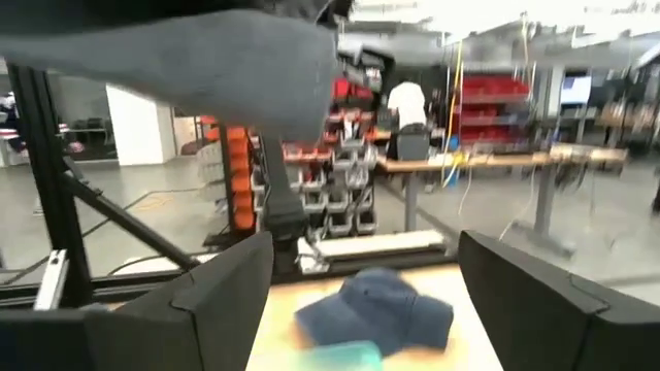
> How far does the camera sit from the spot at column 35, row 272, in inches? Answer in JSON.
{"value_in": 100.0}
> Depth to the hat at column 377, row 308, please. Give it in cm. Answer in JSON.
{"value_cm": 47.1}
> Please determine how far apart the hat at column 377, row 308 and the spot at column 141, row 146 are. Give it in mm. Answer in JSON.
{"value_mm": 5526}
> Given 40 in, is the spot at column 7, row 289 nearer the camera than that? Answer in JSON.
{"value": true}
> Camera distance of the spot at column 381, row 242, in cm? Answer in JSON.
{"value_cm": 78.2}
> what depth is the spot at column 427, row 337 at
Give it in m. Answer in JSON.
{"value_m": 0.449}
